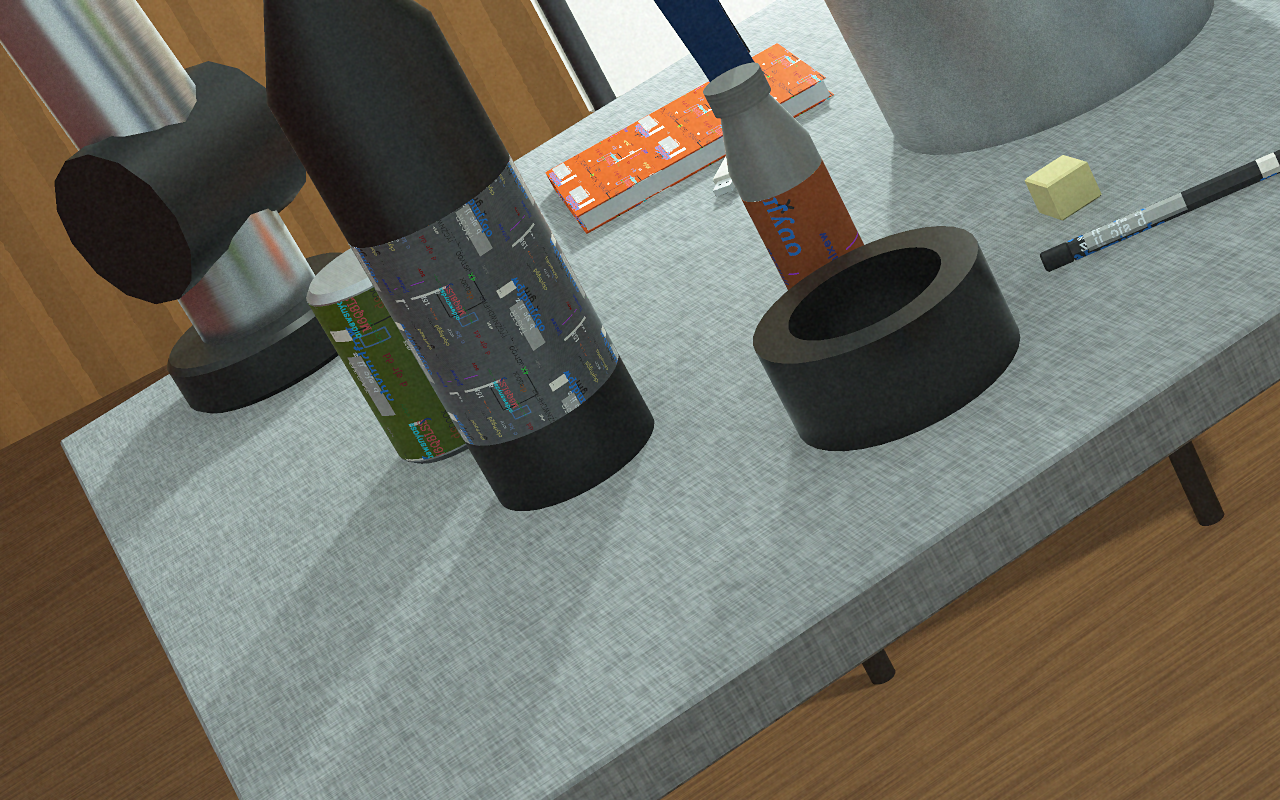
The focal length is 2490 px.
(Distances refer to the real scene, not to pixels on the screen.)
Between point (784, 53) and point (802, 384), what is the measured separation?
0.567m

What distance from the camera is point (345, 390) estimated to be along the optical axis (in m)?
1.506

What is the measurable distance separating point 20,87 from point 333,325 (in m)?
3.526

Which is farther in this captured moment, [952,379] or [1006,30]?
[1006,30]

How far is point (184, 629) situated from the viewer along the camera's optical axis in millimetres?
1301

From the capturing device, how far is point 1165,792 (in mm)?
2240

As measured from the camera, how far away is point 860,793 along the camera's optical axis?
2.467m

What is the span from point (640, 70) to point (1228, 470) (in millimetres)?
773

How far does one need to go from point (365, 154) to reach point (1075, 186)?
13.65 inches

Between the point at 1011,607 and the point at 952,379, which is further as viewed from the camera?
the point at 1011,607

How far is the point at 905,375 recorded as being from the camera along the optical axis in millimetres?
1087

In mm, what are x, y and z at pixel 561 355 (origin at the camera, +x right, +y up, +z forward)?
(-37, 21, 1190)

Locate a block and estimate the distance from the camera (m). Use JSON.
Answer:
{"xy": [1063, 187], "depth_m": 1.214}

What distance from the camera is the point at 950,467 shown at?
3.459 feet

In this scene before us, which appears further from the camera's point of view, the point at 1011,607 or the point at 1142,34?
the point at 1011,607

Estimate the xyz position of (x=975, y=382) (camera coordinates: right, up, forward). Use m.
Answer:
(0.148, 0.008, 1.098)

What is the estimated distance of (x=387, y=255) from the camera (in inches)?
45.88

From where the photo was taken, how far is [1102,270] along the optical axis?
1.150m
